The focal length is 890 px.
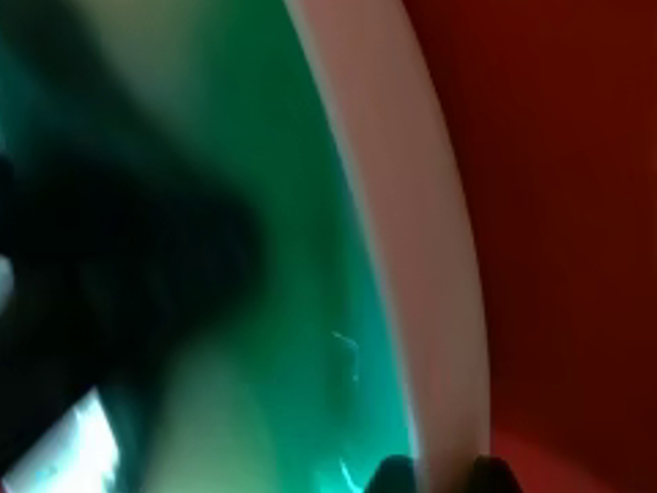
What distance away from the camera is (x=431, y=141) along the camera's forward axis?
93mm

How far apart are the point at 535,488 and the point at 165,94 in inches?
2.51

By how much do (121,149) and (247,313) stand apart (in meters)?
0.025

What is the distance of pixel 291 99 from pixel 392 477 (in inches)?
1.67

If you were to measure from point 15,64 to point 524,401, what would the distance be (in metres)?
0.071

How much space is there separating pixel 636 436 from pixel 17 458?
0.073m

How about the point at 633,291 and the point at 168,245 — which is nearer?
the point at 633,291

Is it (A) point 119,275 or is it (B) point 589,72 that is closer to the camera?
(B) point 589,72

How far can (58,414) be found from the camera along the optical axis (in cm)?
11.5

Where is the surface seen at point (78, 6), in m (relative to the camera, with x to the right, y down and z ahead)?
(-0.028, -0.028, 0.104)

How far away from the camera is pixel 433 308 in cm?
9.0

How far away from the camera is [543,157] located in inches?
3.48

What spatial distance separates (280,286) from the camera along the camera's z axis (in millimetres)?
111

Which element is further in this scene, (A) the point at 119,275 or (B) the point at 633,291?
(A) the point at 119,275

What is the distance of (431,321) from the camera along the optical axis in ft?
0.293

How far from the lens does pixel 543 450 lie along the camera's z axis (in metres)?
0.102

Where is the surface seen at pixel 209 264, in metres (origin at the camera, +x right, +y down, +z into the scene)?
(-0.014, 0.002, 0.113)

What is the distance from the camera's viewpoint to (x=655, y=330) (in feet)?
0.276

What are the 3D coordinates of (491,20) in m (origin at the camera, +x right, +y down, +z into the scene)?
(0.017, -0.023, 0.088)

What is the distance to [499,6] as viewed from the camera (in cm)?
8.7
